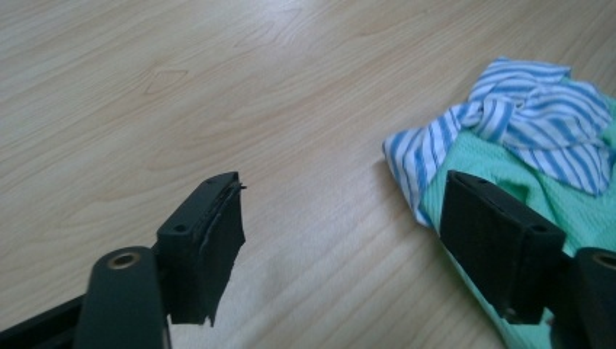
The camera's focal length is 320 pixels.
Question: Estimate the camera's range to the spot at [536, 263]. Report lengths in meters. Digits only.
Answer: 0.068

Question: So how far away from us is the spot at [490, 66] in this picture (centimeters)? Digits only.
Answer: 20.3

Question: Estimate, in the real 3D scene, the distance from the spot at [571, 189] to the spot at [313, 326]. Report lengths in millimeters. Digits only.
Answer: 152

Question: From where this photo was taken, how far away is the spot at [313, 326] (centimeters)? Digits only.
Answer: 14.8

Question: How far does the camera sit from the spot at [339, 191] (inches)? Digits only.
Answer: 7.0

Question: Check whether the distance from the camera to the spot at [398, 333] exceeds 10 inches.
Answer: no

